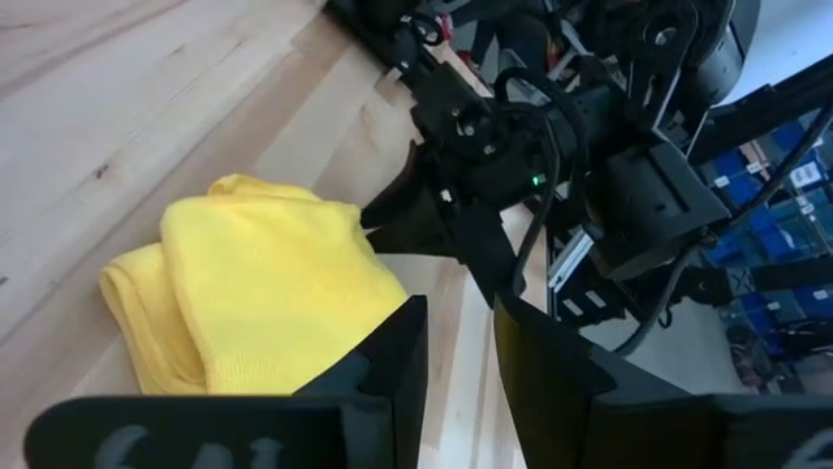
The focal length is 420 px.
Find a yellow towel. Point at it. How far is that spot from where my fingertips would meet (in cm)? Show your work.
Where the fingertips would meet: pixel (459, 312), depth: about 11.0 cm
Yellow towel: pixel (247, 300), depth: about 22.0 cm
Ahead = object depth - fingertip depth = 22.0 - 11.0 = 11.0 cm
Right of the fingertips: about -10.0 cm
Down from the fingertips: about 1.3 cm
Total distance = sqrt(ahead^2 + right^2 + down^2) = sqrt(11.0^2 + (-10.0)^2 + 1.3^2) = 14.9 cm
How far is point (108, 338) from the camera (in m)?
0.199
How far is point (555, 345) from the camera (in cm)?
7.4
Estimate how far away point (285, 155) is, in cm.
32.6
